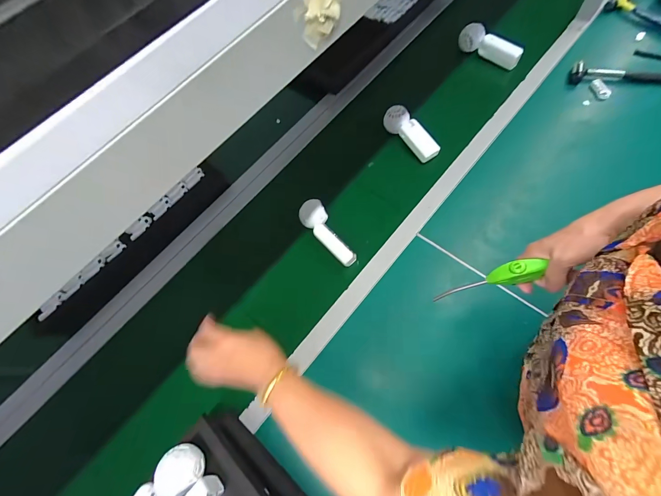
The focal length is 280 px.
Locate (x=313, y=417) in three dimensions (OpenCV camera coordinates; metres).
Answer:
(-0.019, 0.183, 0.301)

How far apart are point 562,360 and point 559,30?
156.6 cm

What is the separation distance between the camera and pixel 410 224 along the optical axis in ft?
2.03

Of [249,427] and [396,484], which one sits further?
[249,427]

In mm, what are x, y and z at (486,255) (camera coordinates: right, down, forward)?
(322, 15, 576)

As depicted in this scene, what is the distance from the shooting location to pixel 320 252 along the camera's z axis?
616mm

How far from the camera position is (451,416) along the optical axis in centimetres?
48.8

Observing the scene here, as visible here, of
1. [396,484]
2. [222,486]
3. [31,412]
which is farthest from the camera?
[31,412]

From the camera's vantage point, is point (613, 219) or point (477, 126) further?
point (477, 126)

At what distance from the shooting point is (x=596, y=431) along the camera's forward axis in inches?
5.30

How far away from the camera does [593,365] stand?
16.2cm

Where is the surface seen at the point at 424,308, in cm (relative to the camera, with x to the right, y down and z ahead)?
(19.8, 12.7, 58.4)

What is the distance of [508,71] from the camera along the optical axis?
75.9cm

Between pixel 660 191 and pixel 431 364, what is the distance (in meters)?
0.41

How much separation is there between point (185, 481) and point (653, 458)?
19.77 inches

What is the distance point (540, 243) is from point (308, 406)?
1.179 ft

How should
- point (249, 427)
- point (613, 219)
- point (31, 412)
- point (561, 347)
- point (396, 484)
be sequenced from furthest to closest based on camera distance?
point (31, 412) → point (249, 427) → point (613, 219) → point (396, 484) → point (561, 347)

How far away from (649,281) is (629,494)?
13.6 centimetres

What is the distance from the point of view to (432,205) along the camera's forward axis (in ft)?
2.06

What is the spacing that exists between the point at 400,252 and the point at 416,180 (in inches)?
7.53

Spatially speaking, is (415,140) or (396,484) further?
(415,140)

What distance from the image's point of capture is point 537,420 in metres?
0.18

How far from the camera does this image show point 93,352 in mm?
660
